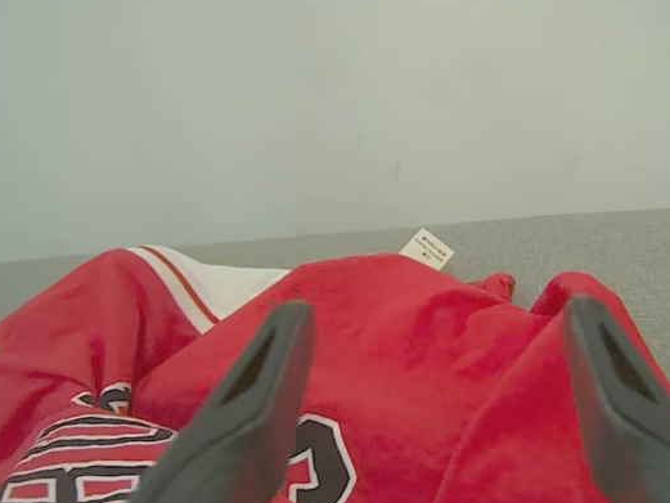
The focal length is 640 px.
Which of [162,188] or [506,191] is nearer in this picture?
[506,191]

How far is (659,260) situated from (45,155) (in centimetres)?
67.5

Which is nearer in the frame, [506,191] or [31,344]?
[31,344]

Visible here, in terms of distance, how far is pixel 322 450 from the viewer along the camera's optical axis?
249 mm

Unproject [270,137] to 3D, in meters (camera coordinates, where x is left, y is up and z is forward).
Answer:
(0.063, 0.119, 0.693)

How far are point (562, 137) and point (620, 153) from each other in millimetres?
60

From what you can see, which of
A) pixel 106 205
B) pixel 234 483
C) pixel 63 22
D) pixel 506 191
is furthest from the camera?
pixel 106 205

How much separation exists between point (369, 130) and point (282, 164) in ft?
0.34

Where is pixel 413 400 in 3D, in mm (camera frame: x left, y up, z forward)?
(-32, -61, 254)

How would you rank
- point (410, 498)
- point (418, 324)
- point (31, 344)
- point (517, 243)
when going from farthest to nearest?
point (517, 243) > point (31, 344) > point (418, 324) > point (410, 498)

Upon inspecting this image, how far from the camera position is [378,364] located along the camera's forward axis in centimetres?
27.8

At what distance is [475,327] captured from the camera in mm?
278

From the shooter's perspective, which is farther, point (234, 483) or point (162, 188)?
point (162, 188)

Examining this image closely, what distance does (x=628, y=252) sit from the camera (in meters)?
0.37

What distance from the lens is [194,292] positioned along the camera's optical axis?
13.98 inches

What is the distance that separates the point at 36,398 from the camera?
0.30m

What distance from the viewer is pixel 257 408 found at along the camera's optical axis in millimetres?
88

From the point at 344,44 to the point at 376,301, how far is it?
396 millimetres

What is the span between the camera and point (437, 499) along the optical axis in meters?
0.21

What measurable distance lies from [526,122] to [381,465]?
18.14 inches

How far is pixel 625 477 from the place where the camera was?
0.241 ft

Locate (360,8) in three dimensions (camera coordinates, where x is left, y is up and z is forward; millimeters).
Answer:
(-27, 229, 616)

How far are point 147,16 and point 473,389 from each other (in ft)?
1.86
